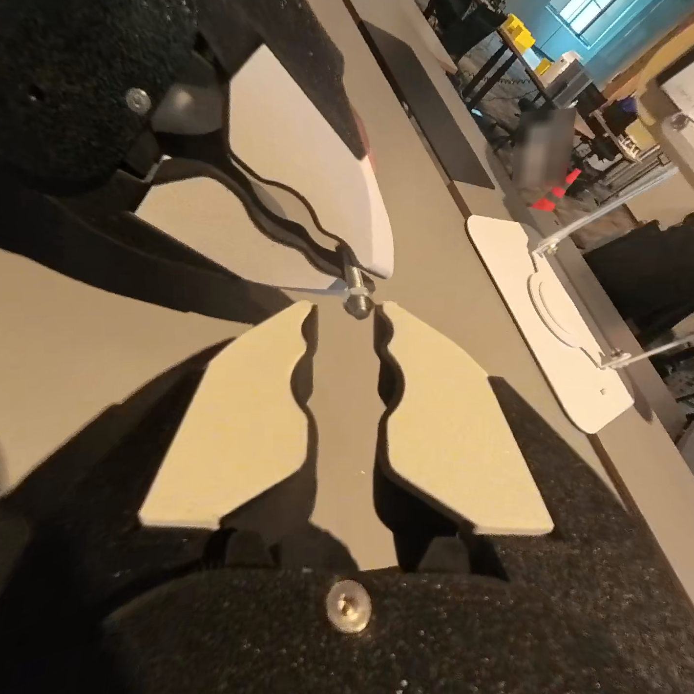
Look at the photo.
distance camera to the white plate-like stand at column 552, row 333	0.372 m.
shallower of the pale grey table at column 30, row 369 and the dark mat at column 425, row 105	The pale grey table.
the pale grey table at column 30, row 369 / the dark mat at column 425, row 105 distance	0.487 m.
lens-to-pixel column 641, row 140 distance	4.655 m.
